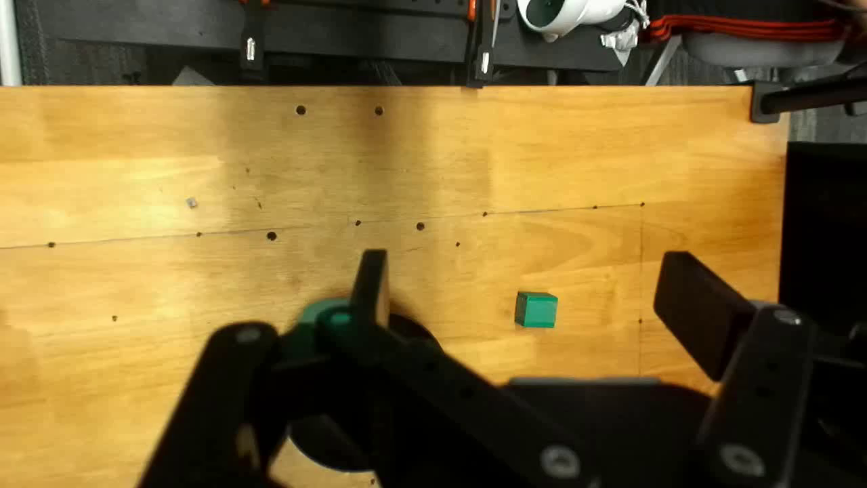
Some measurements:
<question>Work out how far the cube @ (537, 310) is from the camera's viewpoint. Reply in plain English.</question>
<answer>From where the picture was taken, the cube @ (537, 310) is about 63.1 cm away.</answer>
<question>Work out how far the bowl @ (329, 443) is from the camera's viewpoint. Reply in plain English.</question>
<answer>From where the picture was taken, the bowl @ (329, 443) is about 49.9 cm away.</answer>
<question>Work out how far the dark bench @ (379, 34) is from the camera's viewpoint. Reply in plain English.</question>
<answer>From where the picture was taken, the dark bench @ (379, 34) is about 57.5 cm away.</answer>
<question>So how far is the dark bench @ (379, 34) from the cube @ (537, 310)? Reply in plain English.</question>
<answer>The direct distance between the dark bench @ (379, 34) and the cube @ (537, 310) works out to 38.5 cm.</answer>
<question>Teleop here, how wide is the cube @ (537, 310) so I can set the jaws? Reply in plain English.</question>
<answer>The estimated width of the cube @ (537, 310) is 5.3 cm.</answer>
